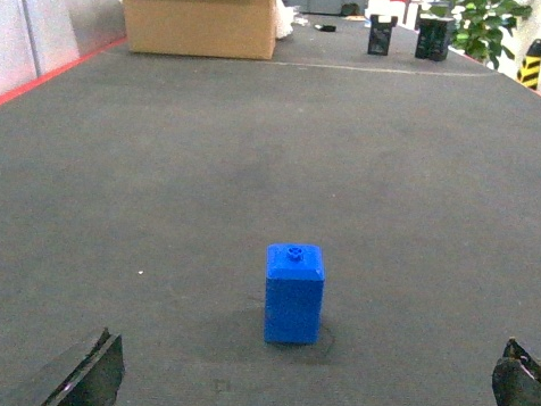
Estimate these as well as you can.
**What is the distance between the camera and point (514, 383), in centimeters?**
Approx. 9.3cm.

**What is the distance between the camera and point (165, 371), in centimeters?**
Approx. 34.9cm.

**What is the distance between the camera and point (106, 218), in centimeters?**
Approx. 55.3cm.

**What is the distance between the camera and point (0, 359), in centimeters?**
Approx. 35.2cm.

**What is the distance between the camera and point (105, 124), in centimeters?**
Approx. 86.6cm.

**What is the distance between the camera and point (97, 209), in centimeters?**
Approx. 57.3cm.

